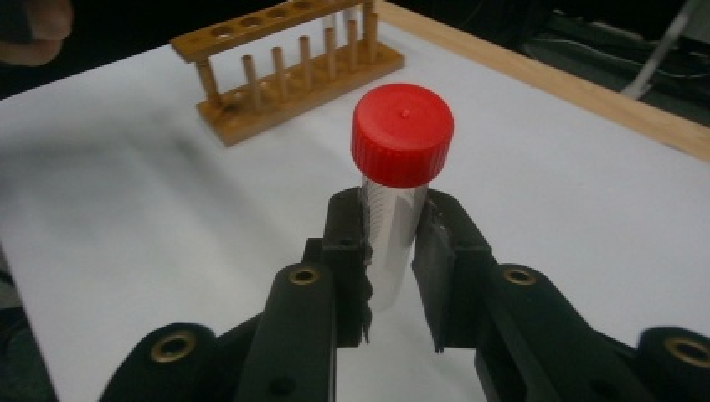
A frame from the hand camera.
Input: For the wooden tube rack @ (243,111), the stationary target, which direction must the red cap @ (402,119) be moved horizontally in the image?
A. right
B. left
Output: B
Input: When the red cap @ (402,119) is moved over to the wooden tube rack @ (243,111), does it end up farther from the camera or closer to it?
A. closer
B. farther
Output: B
